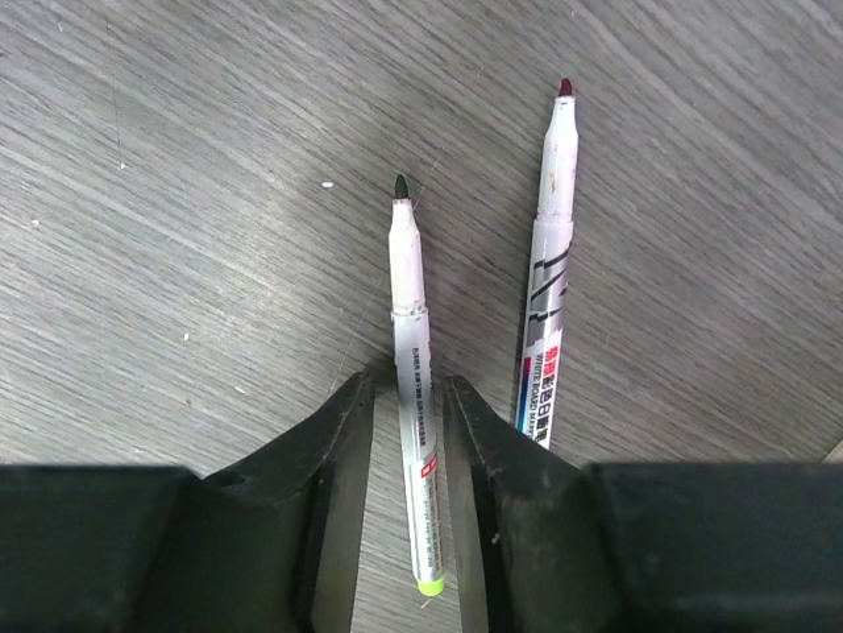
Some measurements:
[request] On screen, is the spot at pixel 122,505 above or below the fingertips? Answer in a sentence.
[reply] The spot at pixel 122,505 appears below the fingertips in the picture.
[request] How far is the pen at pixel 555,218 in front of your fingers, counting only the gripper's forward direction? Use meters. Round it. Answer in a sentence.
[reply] Depth-wise, along the approach, the pen at pixel 555,218 lies in front of the fingers by 0.02 m.
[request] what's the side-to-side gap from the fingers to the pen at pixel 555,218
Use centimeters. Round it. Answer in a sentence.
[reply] Seen from the wrist camera, the pen at pixel 555,218 is offset from the fingertips by 4 cm right.
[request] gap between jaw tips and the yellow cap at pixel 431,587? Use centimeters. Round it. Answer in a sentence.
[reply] The distance separating the yellow cap at pixel 431,587 from the fingertips is 7 cm.
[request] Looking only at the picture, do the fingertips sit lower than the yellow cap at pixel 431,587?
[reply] No.
